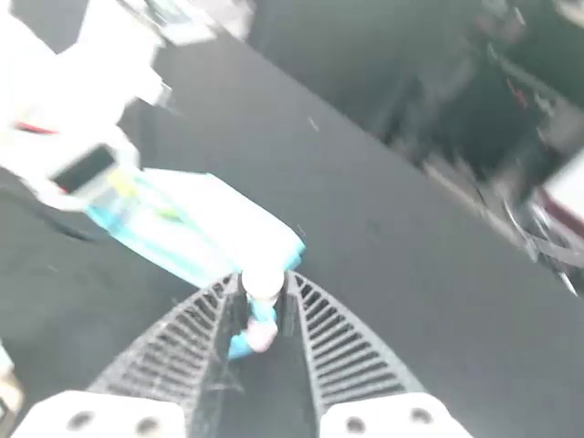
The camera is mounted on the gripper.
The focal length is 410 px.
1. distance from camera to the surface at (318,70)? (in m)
That's 0.868 metres.
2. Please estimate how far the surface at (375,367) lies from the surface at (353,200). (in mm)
397 millimetres or so.
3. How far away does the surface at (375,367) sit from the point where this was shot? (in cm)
8.9 centimetres from the camera.
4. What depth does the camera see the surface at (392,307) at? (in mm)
About 410 millimetres.
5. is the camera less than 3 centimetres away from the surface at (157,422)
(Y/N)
N
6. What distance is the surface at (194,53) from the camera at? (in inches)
The depth is 22.6 inches.
